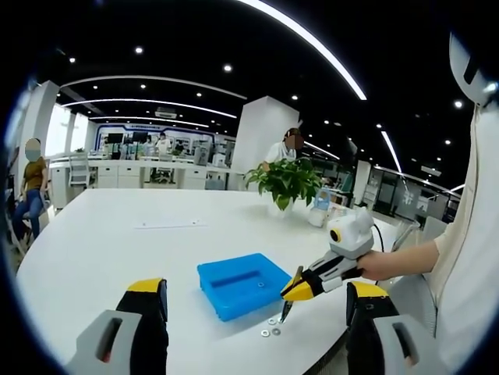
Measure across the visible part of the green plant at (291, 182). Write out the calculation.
Physical size ≈ 33.0 cm
Edge pixels: (258, 190), (319, 177)
Size in pixels = √((319 - 258)² + (190 - 177)²) = 62 px
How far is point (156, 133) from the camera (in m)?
4.601
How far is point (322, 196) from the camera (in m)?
0.816
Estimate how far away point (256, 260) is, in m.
0.390
